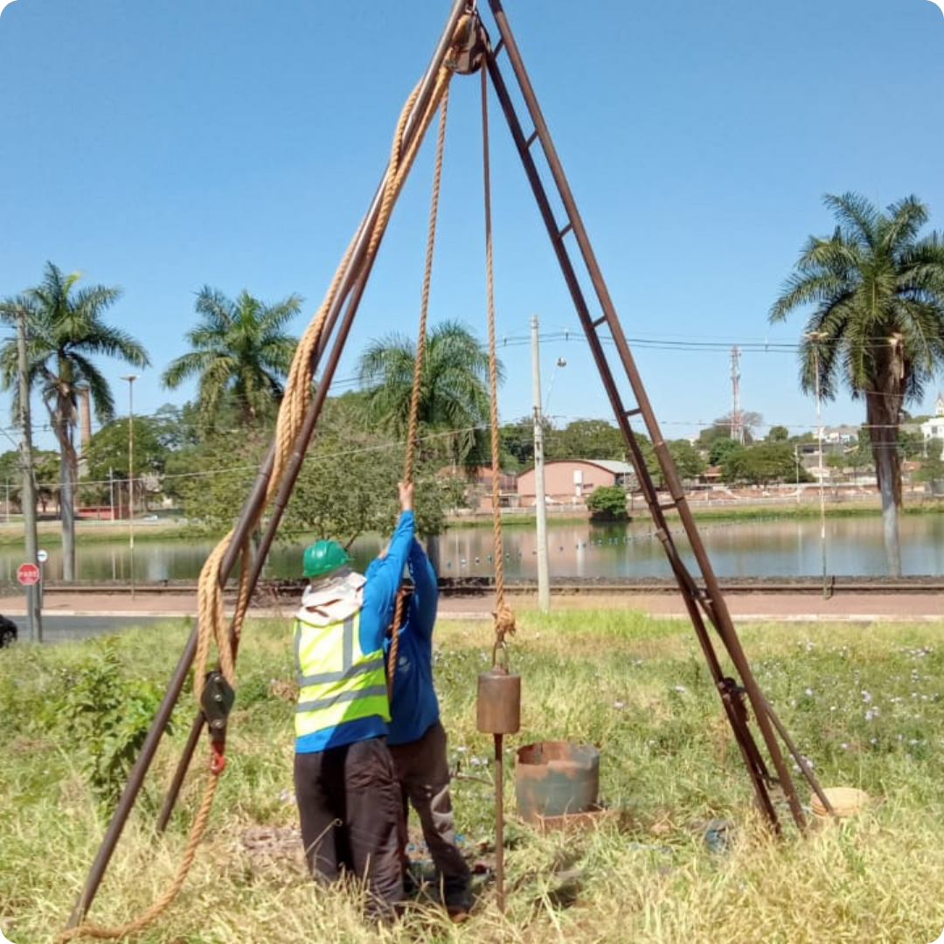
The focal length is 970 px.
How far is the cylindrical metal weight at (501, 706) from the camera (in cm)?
412.9
